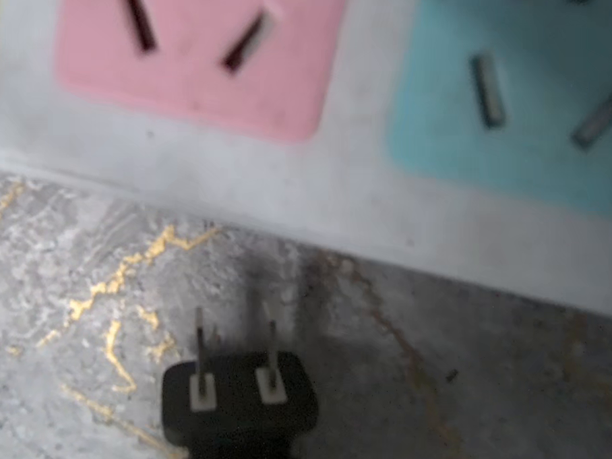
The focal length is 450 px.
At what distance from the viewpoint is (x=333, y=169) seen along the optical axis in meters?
0.06

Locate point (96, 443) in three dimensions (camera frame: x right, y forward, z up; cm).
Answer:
(-4.8, 9.6, -4.5)

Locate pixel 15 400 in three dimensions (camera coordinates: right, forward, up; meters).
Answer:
(-0.066, 0.093, -0.036)

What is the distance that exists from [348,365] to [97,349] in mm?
53

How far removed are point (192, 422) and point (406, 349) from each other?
45mm

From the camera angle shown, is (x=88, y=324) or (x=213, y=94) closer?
(x=213, y=94)

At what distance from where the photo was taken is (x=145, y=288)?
9.0cm

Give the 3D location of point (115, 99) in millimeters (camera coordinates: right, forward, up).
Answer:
(-24, 53, 15)

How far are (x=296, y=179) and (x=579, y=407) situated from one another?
80mm

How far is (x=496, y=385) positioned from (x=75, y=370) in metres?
0.09

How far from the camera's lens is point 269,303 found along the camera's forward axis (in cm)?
9.2

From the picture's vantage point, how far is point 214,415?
78 millimetres

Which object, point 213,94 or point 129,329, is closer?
point 213,94

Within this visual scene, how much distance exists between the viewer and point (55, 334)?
0.298 feet

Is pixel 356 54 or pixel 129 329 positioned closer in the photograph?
pixel 356 54

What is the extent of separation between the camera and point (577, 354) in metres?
0.10

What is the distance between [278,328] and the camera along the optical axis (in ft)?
0.30

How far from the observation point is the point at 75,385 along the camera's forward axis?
3.68 inches

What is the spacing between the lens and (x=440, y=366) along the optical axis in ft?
0.32

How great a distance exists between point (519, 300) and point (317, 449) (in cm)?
5.0
